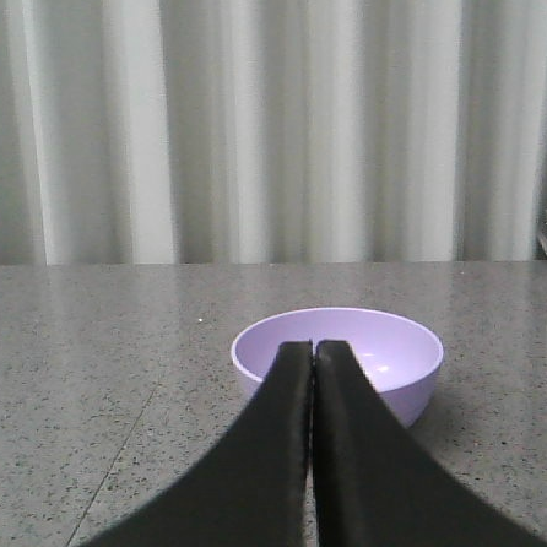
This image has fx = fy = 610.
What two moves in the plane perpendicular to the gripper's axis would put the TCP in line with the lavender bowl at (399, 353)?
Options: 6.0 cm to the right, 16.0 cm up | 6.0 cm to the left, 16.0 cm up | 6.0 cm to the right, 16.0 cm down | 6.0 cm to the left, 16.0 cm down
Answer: 6.0 cm to the right, 16.0 cm down
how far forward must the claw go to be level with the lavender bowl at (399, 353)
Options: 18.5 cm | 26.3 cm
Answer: 26.3 cm
